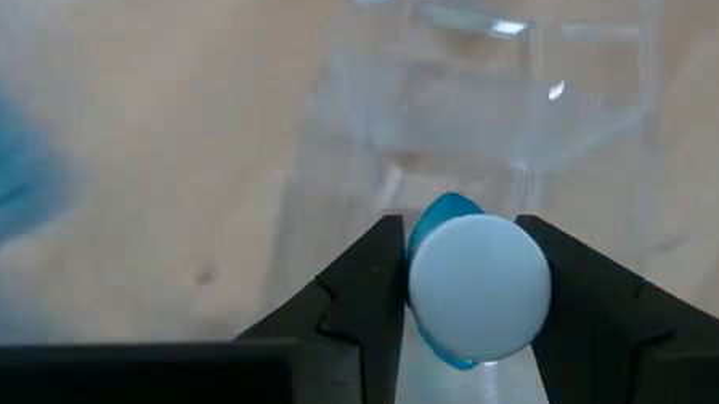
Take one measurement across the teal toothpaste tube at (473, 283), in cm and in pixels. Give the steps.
Actual span ≈ 2.3 cm
Endpoints: (435, 355), (508, 220)
Span in the image = √((508 - 435)² + (355 - 220)²) = 153 px
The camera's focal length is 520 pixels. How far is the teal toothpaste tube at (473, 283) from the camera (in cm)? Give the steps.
Depth = focal length × actual span / span in the image = 520 × 2.3 / 153 = 7.8 cm
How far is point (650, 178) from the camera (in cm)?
17.6
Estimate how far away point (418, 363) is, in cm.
16.4
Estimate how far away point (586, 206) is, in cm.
17.4
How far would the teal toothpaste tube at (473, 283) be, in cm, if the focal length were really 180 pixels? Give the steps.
Depth = focal length × actual span / span in the image = 180 × 2.3 / 153 = 2.7 cm
